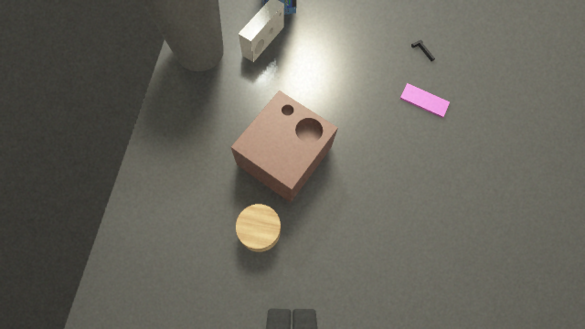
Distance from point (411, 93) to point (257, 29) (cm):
24.7
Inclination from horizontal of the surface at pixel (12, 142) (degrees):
90
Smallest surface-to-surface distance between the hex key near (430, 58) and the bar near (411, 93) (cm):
5.7
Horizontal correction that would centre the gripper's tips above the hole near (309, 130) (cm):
20.4
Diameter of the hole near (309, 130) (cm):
3.4
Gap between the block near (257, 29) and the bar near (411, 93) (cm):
21.6
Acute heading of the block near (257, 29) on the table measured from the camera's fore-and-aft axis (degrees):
29
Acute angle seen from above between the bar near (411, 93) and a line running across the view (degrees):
28
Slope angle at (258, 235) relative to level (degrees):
0
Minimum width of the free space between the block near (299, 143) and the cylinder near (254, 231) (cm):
2.6
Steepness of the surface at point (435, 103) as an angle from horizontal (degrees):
0
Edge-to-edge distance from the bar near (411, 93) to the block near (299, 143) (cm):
13.3
